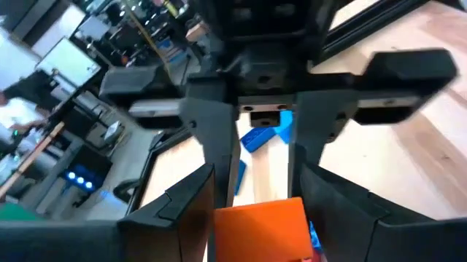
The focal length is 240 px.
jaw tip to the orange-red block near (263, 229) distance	2.7 centimeters
